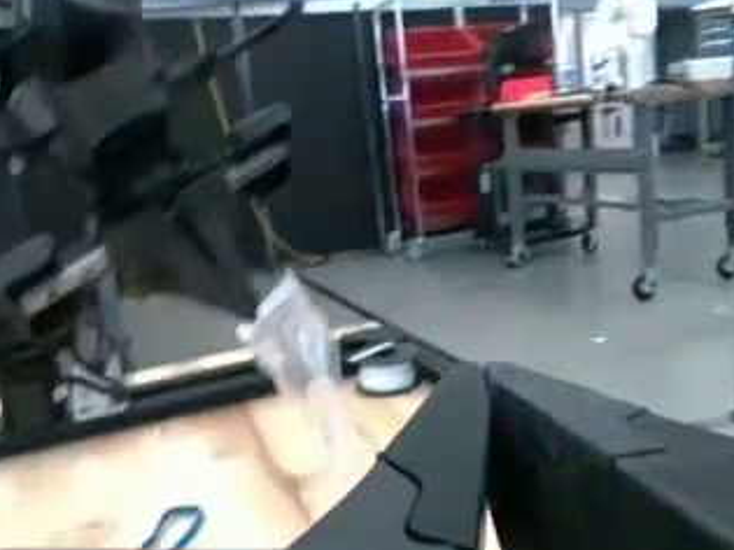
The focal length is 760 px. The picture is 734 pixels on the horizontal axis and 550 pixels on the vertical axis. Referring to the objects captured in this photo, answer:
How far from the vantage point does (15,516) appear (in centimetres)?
58.5

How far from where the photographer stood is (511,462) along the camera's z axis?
0.284 feet

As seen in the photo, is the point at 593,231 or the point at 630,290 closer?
the point at 630,290

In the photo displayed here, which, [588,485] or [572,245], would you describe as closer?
[588,485]

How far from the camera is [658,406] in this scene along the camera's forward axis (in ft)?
7.849

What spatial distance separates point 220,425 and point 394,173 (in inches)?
177.03

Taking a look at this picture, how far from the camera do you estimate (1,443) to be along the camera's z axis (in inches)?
27.52

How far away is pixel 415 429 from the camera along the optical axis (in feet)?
0.263

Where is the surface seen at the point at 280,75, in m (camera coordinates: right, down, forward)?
(-0.552, -1.294, 4.915)

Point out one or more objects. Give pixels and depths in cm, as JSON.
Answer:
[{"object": "bag", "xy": [292, 357], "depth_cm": 37.8}]

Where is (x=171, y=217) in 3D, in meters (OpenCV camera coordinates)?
(-0.105, -0.031, 0.412)

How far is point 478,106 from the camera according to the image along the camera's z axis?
4.979m

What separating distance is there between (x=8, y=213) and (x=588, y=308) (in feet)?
10.550

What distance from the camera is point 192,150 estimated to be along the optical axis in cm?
42.4

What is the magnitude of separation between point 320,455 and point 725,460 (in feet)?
1.901

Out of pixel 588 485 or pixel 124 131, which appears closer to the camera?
pixel 588 485

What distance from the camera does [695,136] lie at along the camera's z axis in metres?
4.787

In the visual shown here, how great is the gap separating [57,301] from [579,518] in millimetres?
380
